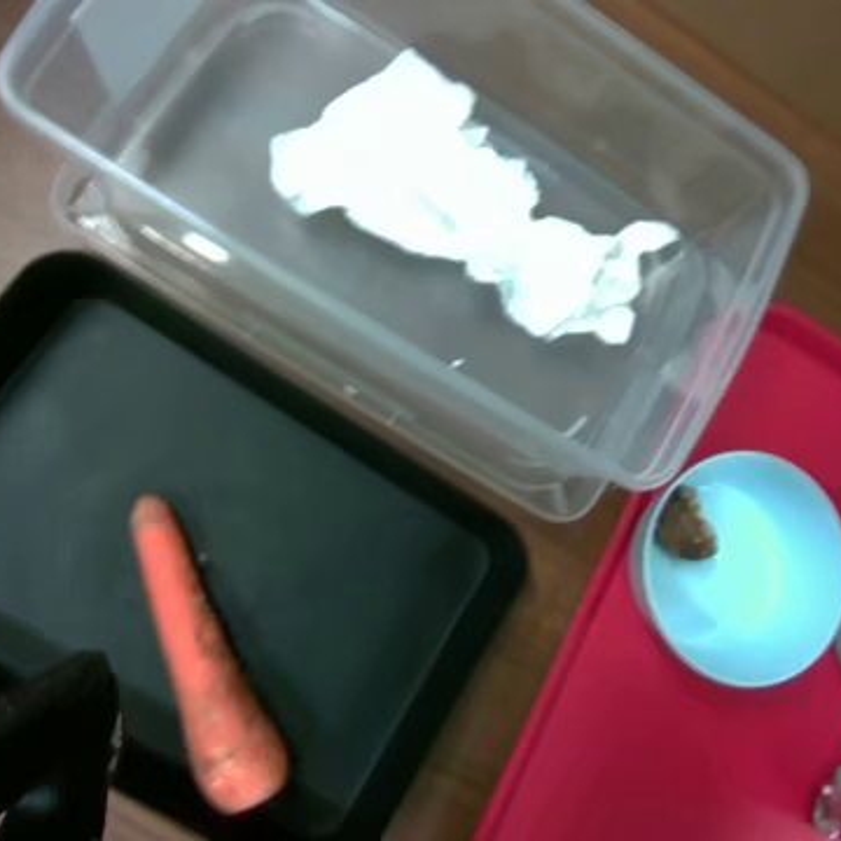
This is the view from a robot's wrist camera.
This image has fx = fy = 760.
The arm's lateral step to align the jaws with the red serving tray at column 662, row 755 is 0.091 m right.
Taken left-right from the claw, the light-blue bowl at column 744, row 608 is located 0.142 m right.
Along the gripper's pointing direction, the light-blue bowl lies ahead of the fingertips by 0.272 m.
In this camera frame, the fingers aim at the red serving tray once they move down.
